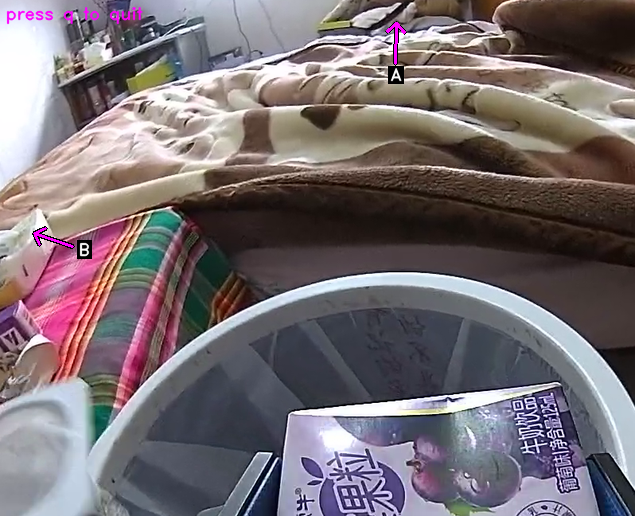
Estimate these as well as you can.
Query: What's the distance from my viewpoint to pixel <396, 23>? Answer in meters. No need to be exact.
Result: 2.13 m
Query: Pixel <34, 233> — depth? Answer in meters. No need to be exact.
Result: 0.44 m
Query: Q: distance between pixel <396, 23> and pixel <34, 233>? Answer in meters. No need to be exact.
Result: 2.10 m
